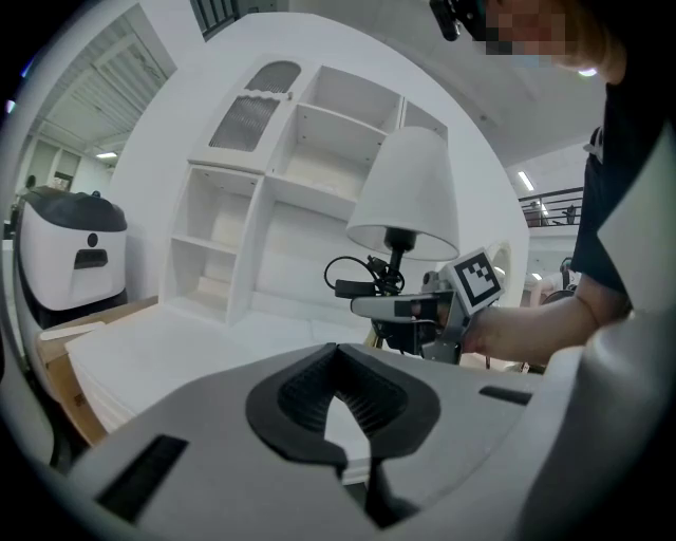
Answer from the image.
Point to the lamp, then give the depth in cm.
(407, 196), 16.1 cm
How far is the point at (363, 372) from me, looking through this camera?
7.7 cm
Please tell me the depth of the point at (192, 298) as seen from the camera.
50.7 cm
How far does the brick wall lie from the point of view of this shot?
Not in frame
